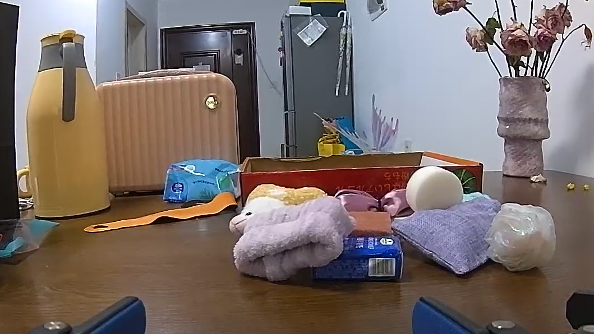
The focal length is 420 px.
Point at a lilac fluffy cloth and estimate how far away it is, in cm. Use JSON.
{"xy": [291, 241], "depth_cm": 32.3}
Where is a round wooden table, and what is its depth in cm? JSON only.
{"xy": [193, 328], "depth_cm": 26.7}
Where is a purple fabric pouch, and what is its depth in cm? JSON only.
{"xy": [448, 233], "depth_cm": 36.1}
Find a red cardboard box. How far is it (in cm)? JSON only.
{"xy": [361, 170], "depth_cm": 51.8}
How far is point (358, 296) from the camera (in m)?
0.310
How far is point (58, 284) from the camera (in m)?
0.340
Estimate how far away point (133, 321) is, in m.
0.126
